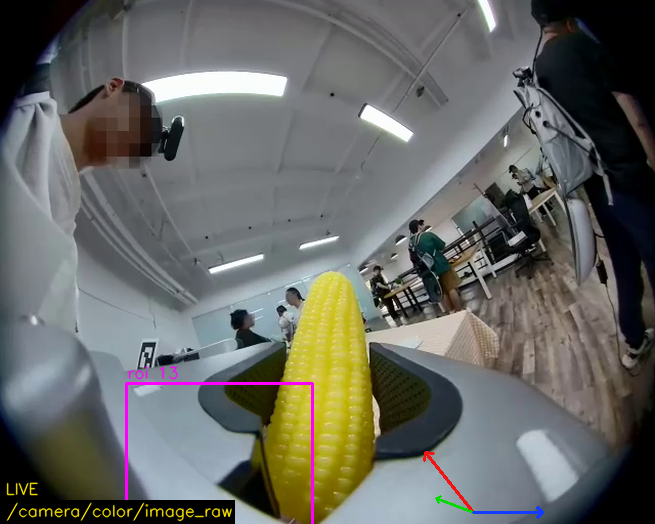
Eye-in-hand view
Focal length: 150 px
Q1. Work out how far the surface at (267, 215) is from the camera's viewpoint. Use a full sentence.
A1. The surface at (267, 215) is at a depth of 11.7 ft.

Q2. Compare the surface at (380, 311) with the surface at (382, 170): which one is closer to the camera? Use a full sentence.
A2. Measured from the camera, the closer of the surface at (380, 311) and the surface at (382, 170) is the surface at (382, 170).

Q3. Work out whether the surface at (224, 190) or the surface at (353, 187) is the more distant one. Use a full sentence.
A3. Checking the surface at (224, 190) against the surface at (353, 187), the farther from the camera turns out to be the surface at (353, 187).

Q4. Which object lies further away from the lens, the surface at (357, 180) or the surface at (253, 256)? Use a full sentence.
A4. Of the surface at (357, 180) and the surface at (253, 256), the one with the larger depth is the surface at (357, 180).

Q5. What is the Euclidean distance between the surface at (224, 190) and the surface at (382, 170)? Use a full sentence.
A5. As the crow flies, the surface at (224, 190) to the surface at (382, 170) is 12.8 ft.

